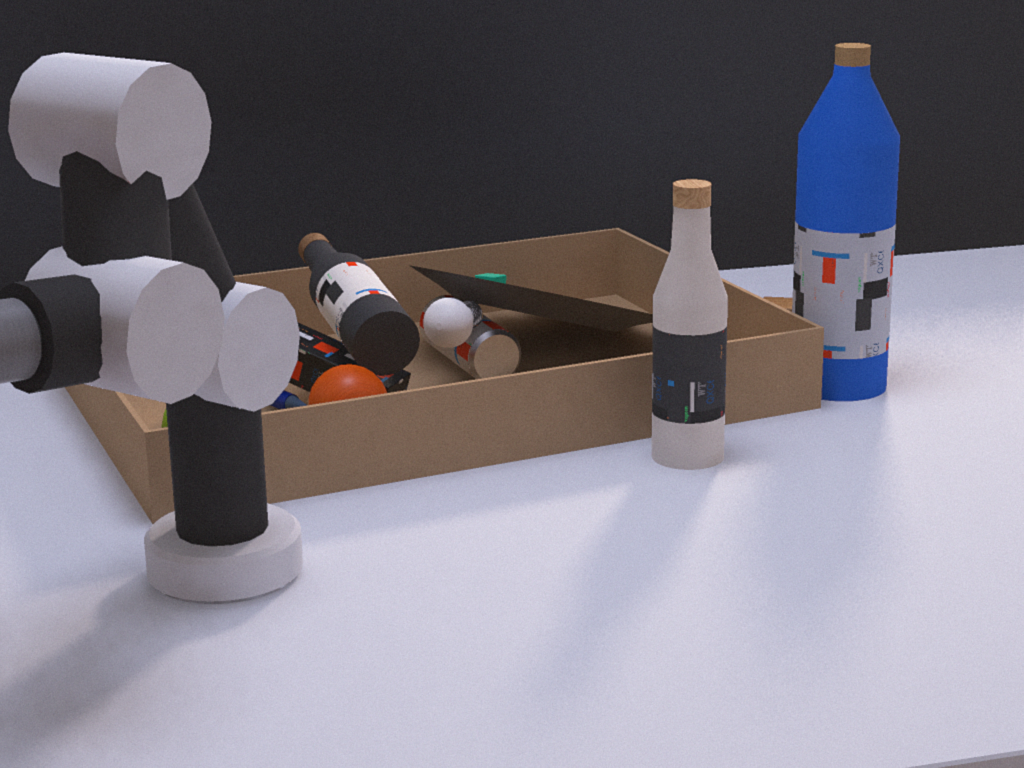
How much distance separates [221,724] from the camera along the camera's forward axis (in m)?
1.116

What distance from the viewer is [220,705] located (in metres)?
1.138

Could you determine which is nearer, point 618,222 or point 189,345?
point 189,345

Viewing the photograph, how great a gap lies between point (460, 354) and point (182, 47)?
0.579 meters

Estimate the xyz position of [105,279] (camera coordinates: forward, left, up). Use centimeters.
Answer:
(108.1, 23.9, 6.1)

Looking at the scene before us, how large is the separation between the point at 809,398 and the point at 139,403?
1.974ft

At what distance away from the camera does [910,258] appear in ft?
6.909

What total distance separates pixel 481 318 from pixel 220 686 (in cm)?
60.7

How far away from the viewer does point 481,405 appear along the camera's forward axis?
58.82 inches

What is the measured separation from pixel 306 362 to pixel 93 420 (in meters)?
0.190

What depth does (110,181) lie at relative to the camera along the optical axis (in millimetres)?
1110

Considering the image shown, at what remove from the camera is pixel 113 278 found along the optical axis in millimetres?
1080

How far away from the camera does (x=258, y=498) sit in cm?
129.0

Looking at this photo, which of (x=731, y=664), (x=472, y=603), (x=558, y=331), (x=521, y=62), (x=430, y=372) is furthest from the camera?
(x=521, y=62)

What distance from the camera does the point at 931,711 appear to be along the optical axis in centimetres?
111.8

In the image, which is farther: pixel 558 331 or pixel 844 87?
pixel 558 331

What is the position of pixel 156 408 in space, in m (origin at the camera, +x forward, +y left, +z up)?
(1.651, 0.319, -0.022)
